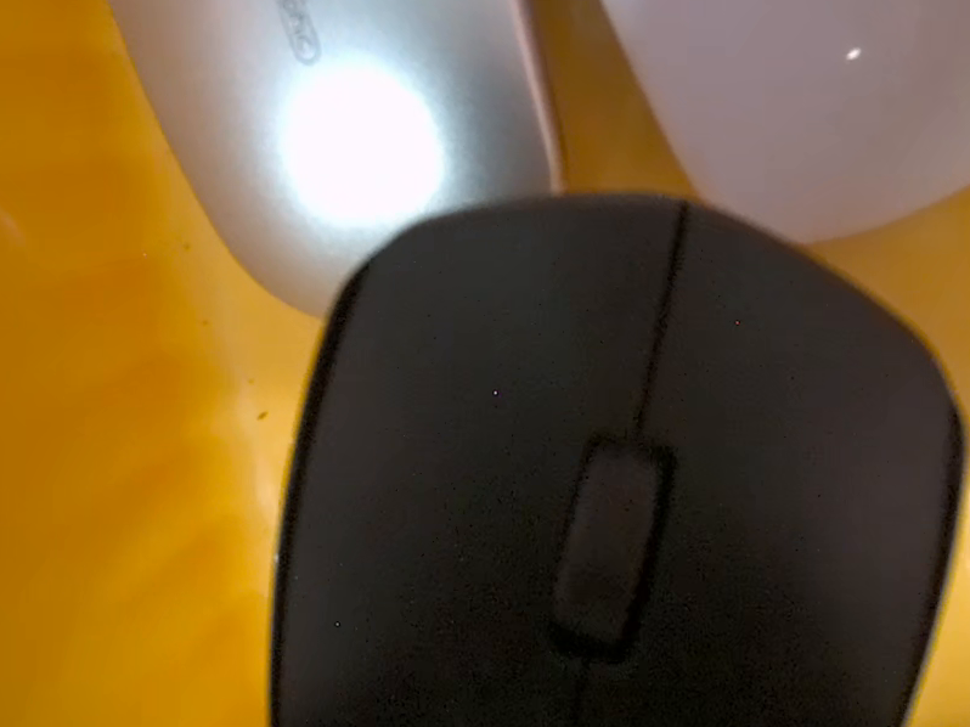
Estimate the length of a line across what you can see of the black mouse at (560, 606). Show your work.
True size ≈ 6.0 cm
Endpoints: (281, 536), (910, 694)
Size in pixels = √((910 − 281)² + (694 − 536)²) = 649 px
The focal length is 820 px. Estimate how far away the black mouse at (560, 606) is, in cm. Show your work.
Depth = focal length × true size ÷ size in pixels = 820 × 6.0 ÷ 649 = 7.6 cm
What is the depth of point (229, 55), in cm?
10.8
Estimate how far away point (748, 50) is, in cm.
10.4
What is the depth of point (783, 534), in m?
0.073
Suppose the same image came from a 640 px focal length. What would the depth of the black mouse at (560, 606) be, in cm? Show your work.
Depth = focal length × true size ÷ size in pixels = 640 × 6.0 ÷ 649 = 5.9 cm
